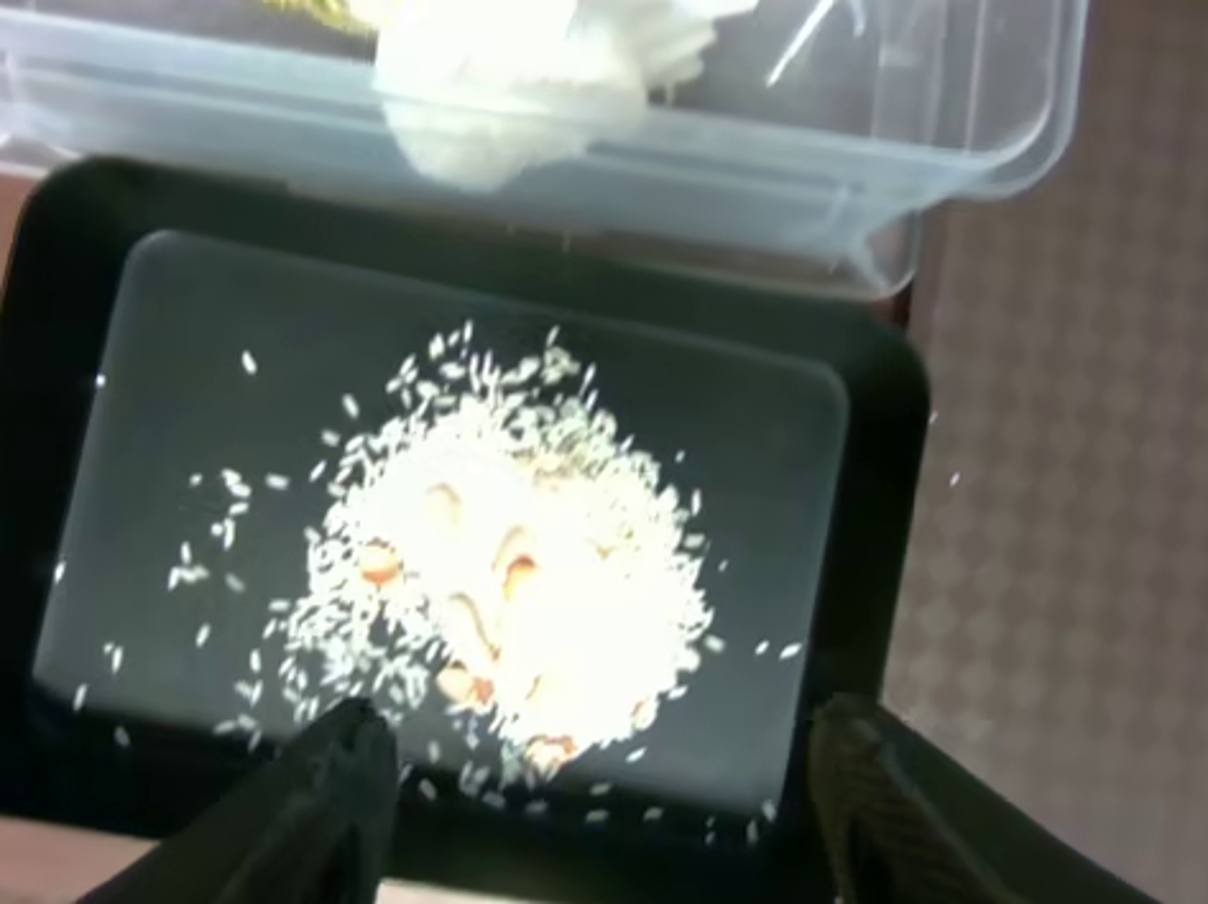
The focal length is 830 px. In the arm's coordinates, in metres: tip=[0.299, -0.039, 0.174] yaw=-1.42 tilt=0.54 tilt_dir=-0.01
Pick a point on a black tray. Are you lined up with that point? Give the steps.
Black tray: at (21, 759)
Going straight down, the gripper lands at: (539, 588)
Error right in the picture ≈ -0.158 m
Error up in the picture ≈ -0.052 m
Picture right, in the arm's axes = (cos(yaw), sin(yaw)) = (cos(-1.42), sin(-1.42)) = (0.150, -0.989)
Picture up, in the arm's axes = (-sin(yaw), cos(yaw)) = (0.989, 0.150)
Move = error right × picture right + error up × picture up = -0.158 × (0.150, -0.989) + (-0.052) × (0.989, 0.150) = (-0.075, 0.148) m
Goal = tip + move = (0.299, -0.039) + (-0.075, 0.148) = (0.224, 0.109) m
Length of the move = √((-0.075)² + 0.148²) = 0.166 m
Lined up (within 0.02 m)? 0.166 ≥ 0.02, so no
